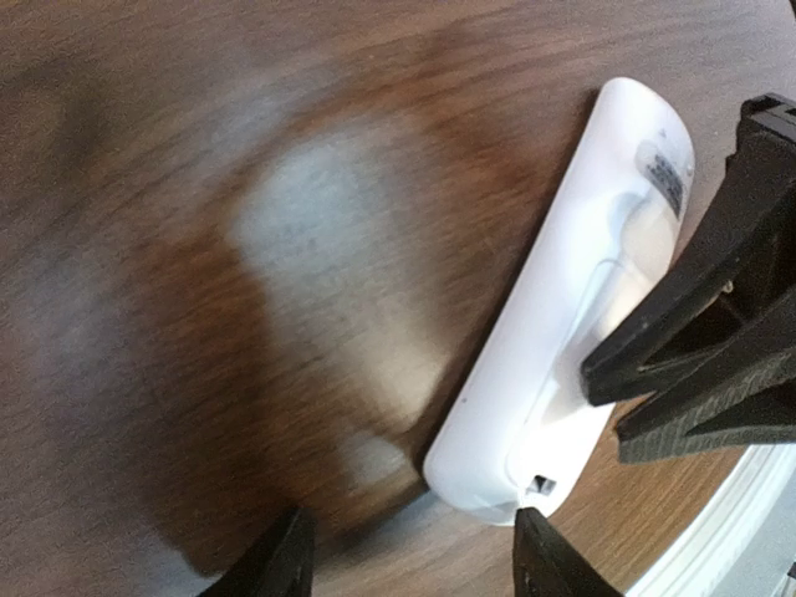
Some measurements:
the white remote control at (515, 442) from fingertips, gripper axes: 2.4 cm to the right; 2.1 cm up; 0.9 cm forward.
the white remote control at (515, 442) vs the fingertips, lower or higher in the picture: Higher.
